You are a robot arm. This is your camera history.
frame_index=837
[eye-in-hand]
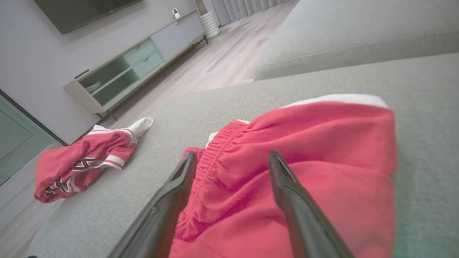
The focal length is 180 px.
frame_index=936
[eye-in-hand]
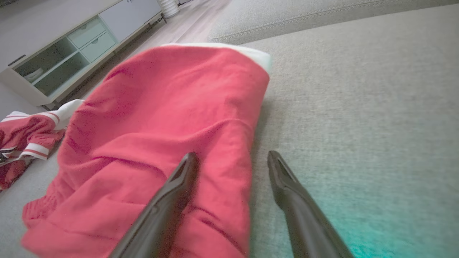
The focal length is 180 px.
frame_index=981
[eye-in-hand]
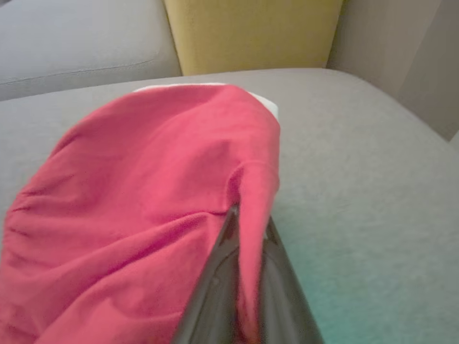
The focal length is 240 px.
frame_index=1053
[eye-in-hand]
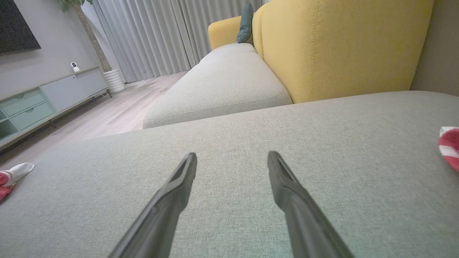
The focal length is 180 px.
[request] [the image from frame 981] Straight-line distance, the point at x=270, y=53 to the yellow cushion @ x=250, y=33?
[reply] 0.05 m.
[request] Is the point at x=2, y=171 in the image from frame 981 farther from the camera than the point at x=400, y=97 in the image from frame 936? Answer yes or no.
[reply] Yes.
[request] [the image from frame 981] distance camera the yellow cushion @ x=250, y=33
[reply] 0.43 m.
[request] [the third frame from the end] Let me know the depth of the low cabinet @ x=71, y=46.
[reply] 1.64 m.
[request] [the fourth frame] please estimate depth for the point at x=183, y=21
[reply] 3.16 m.
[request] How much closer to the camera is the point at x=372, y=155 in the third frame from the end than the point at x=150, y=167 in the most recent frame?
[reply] 0.19 m.
